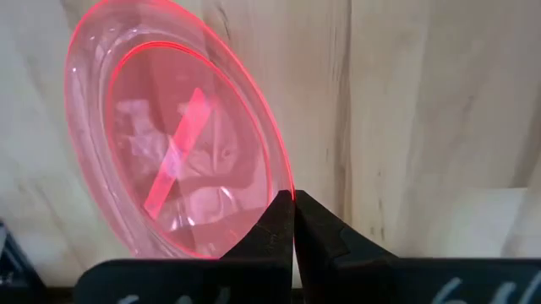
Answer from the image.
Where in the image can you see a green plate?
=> No green plate in view, so I can't say.
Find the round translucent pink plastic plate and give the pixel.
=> (x=169, y=134)
